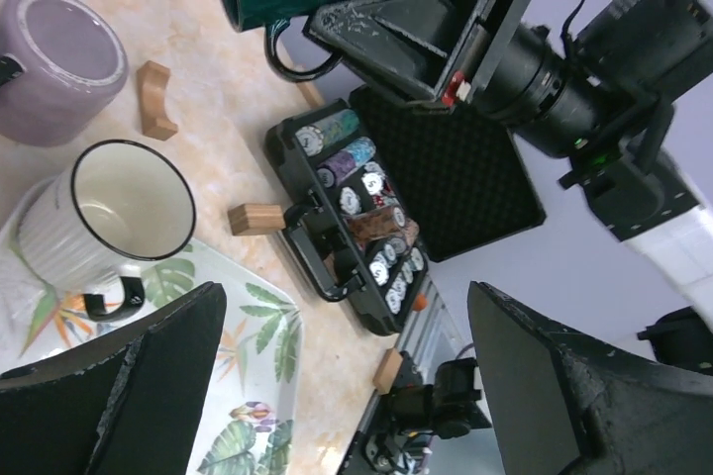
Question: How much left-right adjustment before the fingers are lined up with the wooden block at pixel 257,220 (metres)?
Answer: left by 0.10 m

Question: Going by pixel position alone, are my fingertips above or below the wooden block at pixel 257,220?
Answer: below

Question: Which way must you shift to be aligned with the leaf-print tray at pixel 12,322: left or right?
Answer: left

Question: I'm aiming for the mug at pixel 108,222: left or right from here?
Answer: left

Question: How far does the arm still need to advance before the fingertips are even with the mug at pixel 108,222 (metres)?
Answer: 0.16 m

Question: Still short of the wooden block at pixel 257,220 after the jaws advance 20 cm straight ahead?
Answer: yep

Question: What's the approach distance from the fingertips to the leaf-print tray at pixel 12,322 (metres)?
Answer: 0.06 m

